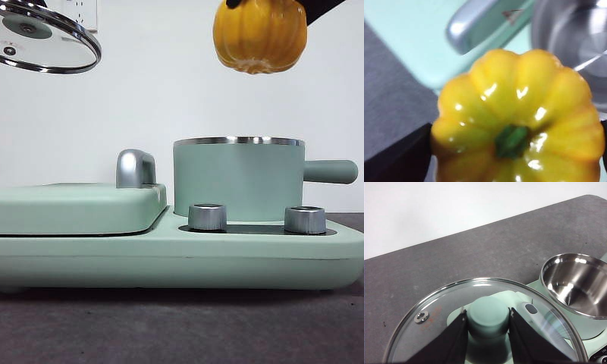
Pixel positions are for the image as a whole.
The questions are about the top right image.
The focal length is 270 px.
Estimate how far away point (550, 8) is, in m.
0.258
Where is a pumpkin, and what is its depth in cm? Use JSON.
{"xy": [519, 129], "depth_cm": 10.0}
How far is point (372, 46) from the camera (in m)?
0.402
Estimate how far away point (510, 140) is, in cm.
9.9
